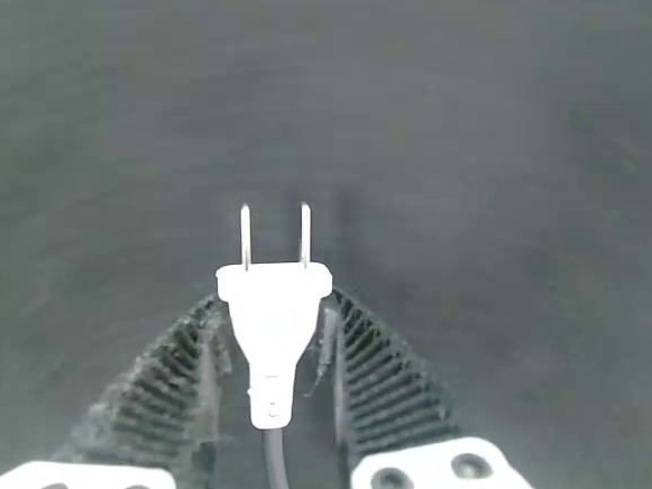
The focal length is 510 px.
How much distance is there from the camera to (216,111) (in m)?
0.118

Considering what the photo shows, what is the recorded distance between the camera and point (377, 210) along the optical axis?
131 mm

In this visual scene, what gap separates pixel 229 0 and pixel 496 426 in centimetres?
13.8

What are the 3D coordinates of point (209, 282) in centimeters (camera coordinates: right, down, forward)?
(-3.0, 1.0, 13.0)

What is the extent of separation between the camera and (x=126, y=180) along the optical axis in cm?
12.0

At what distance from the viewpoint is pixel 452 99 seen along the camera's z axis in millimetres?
125

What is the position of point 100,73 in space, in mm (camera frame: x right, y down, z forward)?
(-51, -38, 113)

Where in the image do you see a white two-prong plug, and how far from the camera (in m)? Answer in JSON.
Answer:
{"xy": [274, 313], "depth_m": 0.116}

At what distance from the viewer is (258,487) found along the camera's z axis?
0.151m

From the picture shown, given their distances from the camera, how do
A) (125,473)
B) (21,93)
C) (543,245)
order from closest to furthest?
1. (125,473)
2. (21,93)
3. (543,245)

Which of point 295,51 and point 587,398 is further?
point 587,398

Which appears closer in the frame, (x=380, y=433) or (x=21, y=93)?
(x=380, y=433)

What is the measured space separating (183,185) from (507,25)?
3.38 inches

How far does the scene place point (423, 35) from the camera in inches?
4.71

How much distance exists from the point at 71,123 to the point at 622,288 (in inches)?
5.93

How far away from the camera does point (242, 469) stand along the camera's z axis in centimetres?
14.9

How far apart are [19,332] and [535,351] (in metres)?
0.140

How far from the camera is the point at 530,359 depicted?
150mm
